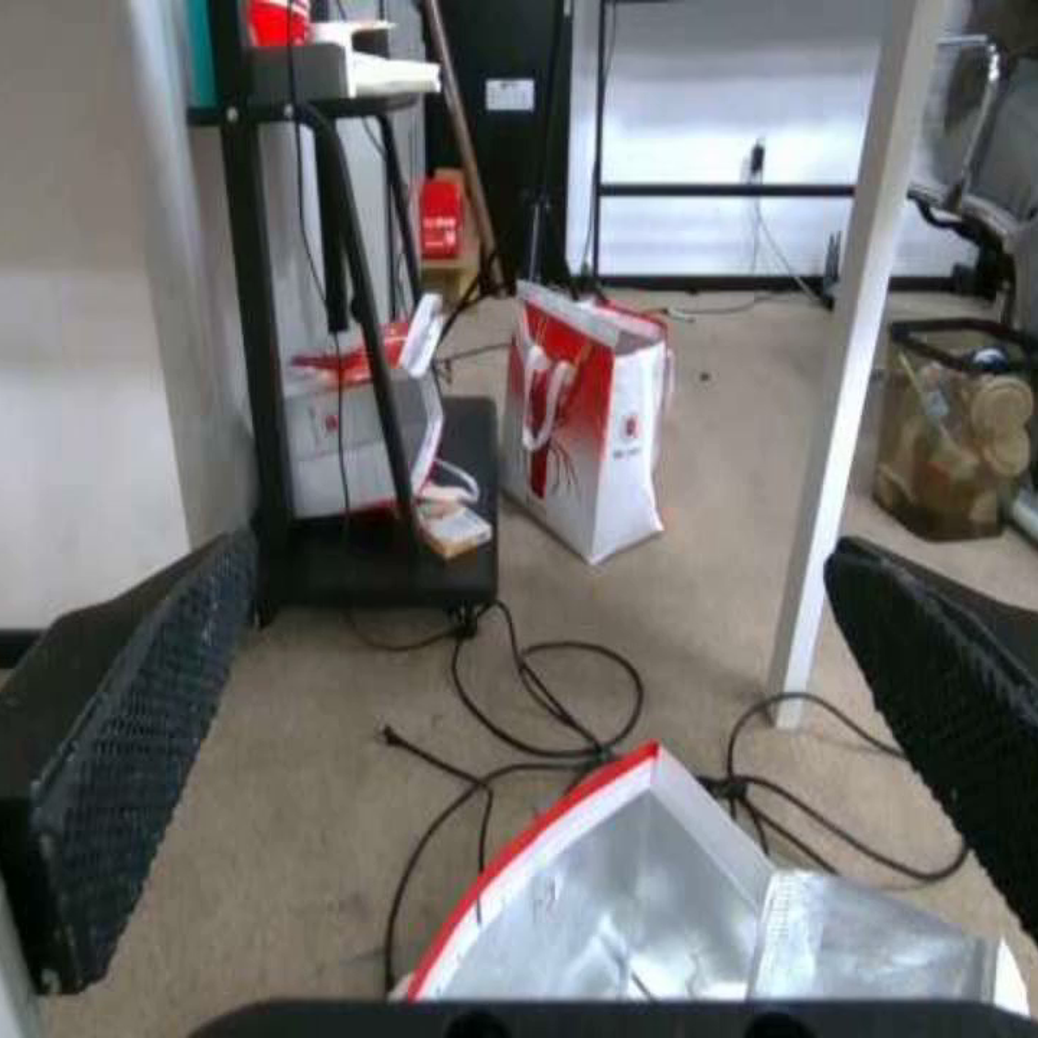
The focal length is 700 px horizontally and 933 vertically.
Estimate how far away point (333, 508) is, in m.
1.104
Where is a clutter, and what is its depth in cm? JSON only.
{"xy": [590, 372], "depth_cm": 114.1}
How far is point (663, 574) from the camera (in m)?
1.203
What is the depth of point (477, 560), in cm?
107.6
